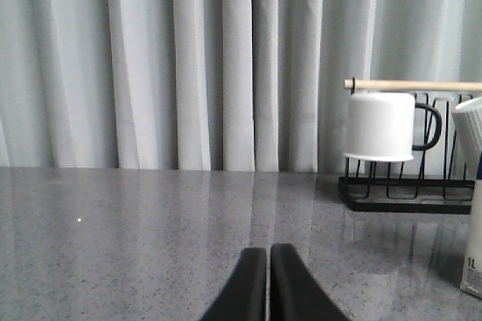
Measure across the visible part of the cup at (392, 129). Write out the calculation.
Real span ≈ 8.7 cm
Opposite edges: (392, 93), (392, 161)
Span in pixels = 161 − 93 = 68 px
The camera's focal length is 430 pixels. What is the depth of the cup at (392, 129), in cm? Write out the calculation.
Distance = focal length × real span / span in pixels = 430 × 8.7 / 68 = 55.0 cm
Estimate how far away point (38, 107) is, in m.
0.776
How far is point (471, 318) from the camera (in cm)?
35.3
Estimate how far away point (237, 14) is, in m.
0.715
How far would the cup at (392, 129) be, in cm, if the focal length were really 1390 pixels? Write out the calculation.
Distance = focal length × real span / span in pixels = 1390 × 8.7 / 68 = 177.8 cm
